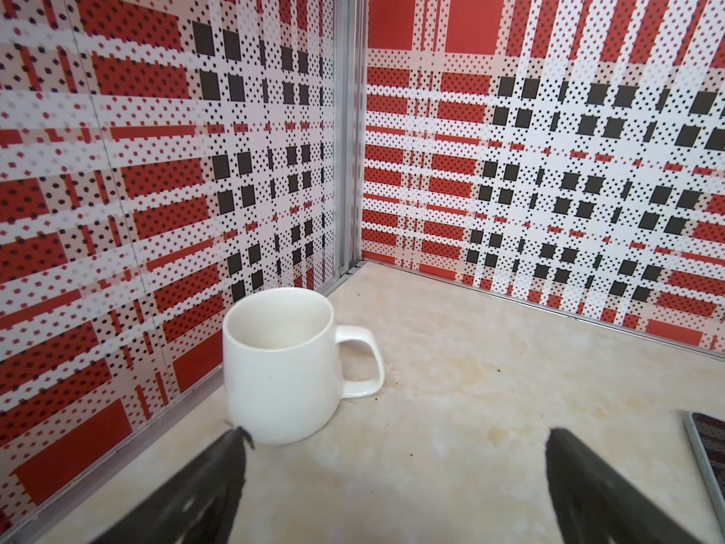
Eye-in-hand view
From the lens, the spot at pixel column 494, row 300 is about 44.9 centimeters away.
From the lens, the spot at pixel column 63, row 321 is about 25.6 centimeters away.
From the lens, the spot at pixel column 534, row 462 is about 24.2 centimeters away.
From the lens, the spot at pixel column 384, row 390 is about 30.6 centimeters away.
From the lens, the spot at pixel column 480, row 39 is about 39.1 centimeters away.
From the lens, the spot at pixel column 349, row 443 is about 25.9 centimeters away.
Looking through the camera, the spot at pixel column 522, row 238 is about 46.6 centimeters away.
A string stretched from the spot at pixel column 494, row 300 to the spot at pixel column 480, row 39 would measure 33.1 centimeters.
